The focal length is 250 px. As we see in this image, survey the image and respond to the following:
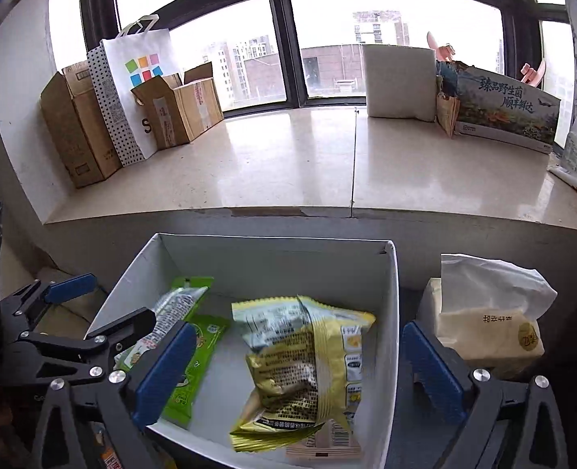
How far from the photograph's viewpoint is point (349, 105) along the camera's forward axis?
646 millimetres

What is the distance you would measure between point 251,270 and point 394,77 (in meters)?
0.495

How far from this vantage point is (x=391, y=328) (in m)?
0.172

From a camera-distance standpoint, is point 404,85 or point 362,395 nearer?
point 362,395

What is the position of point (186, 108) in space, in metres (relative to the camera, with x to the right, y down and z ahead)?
(-0.273, -0.342, 0.572)

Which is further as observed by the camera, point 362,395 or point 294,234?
point 294,234

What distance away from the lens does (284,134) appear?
0.488 metres

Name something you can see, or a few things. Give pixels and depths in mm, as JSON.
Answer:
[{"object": "glossy beige stone sill", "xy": [301, 161], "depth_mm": 364}]

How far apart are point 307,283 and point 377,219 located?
104mm

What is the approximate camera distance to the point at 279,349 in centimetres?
14.9

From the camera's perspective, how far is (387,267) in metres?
0.225

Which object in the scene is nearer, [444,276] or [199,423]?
[444,276]

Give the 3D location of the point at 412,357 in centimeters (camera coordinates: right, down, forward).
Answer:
(5.6, 5.5, 9.3)

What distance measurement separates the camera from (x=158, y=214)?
1.095ft

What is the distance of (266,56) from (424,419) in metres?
0.909

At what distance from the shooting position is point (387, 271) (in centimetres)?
22.4

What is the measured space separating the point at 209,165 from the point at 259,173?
0.414 feet

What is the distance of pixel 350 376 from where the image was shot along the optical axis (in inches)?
5.54
